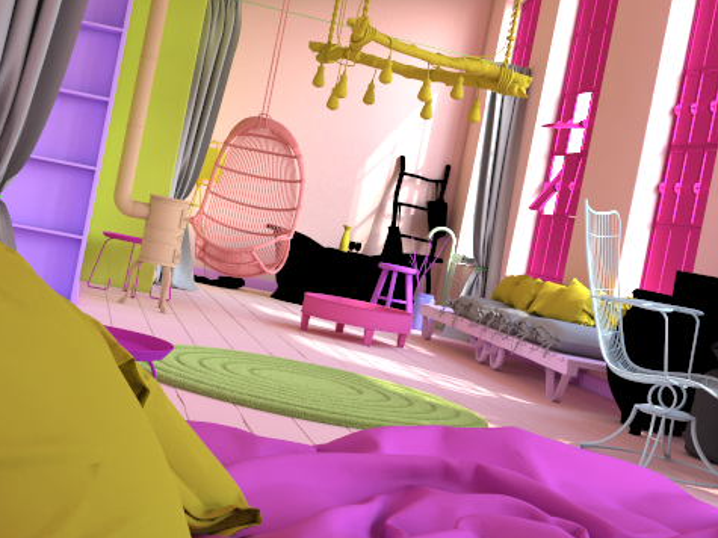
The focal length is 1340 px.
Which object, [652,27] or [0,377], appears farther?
[652,27]

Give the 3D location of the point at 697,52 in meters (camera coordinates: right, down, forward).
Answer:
(2.53, -1.63, 10.15)

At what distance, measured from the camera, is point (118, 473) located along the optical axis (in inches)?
56.4

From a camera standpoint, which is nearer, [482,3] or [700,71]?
[700,71]

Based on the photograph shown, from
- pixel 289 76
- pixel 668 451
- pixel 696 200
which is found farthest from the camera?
pixel 289 76

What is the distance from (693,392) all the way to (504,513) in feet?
18.7

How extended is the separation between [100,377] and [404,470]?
3.99 ft

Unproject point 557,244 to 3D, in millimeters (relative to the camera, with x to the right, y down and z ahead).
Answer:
(1790, -229, 12282)

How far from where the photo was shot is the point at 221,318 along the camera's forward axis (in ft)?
33.4

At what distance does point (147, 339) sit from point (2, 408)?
2.60 metres

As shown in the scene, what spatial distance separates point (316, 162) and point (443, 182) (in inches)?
56.2

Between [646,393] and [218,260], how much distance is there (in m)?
3.89

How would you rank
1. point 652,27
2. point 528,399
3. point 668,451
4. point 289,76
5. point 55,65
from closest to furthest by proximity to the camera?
point 55,65
point 668,451
point 528,399
point 652,27
point 289,76

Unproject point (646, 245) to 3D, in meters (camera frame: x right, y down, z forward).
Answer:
(2.18, -0.18, 10.33)

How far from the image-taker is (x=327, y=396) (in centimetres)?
650

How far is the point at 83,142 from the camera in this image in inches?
356

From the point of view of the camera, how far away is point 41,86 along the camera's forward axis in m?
4.42

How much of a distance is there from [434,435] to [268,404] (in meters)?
3.01

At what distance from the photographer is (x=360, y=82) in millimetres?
14701

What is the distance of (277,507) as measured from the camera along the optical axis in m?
2.38

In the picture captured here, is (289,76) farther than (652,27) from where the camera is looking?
Yes

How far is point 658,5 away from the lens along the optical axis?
10461mm

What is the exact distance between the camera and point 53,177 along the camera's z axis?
29.6 feet
